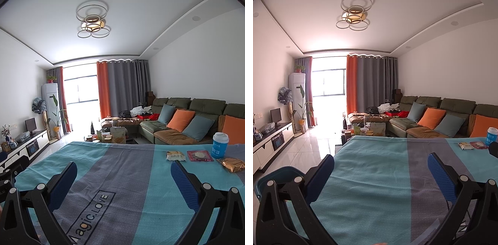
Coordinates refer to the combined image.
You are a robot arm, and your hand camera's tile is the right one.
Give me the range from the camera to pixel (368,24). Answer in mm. 1724mm.
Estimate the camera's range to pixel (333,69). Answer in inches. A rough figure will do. 136in.
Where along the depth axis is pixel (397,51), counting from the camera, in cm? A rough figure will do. 316cm.
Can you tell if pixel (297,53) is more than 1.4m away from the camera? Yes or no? Yes.
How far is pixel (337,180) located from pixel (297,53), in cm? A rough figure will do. 390cm.
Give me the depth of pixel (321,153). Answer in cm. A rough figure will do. 184cm.
